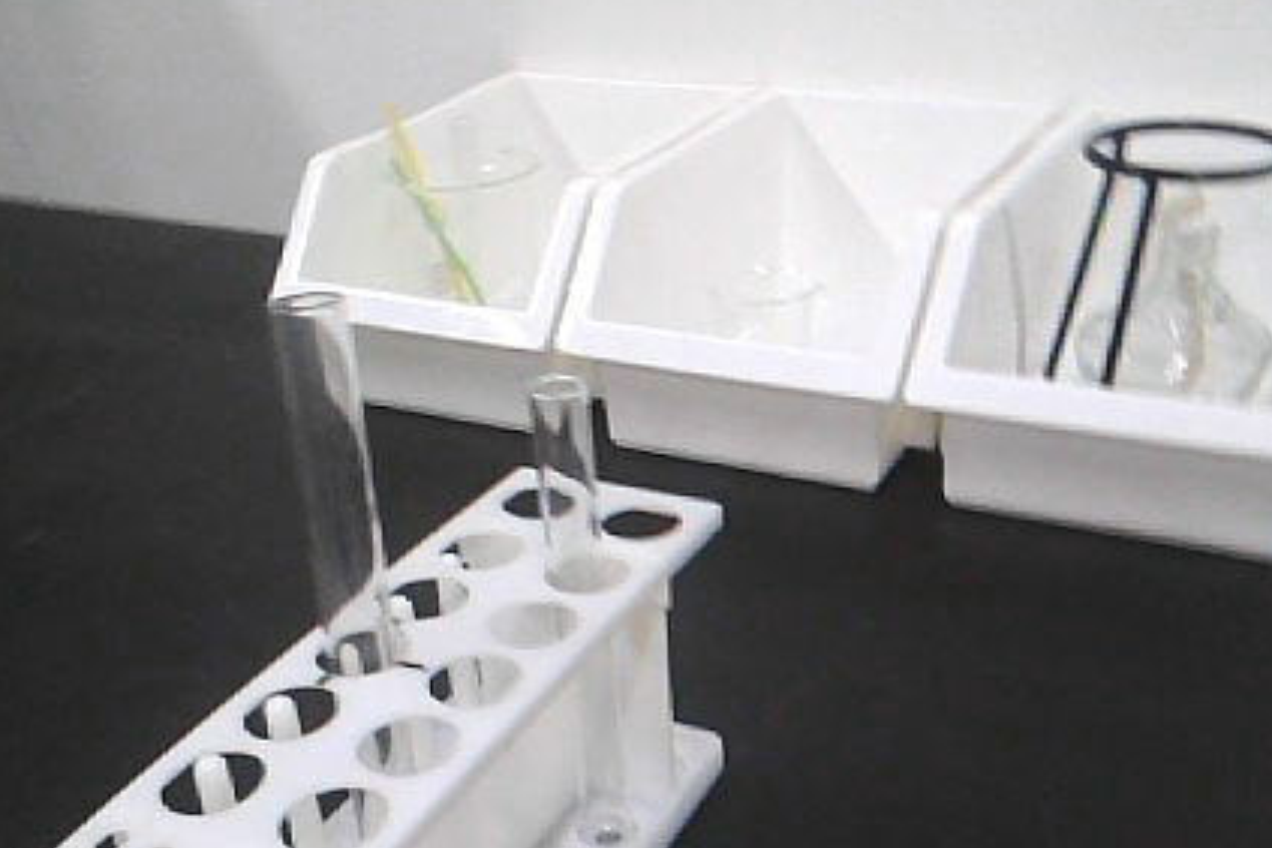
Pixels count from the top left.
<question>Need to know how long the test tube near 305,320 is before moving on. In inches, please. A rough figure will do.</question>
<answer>4 in</answer>
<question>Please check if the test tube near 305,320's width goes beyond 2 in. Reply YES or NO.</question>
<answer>NO</answer>
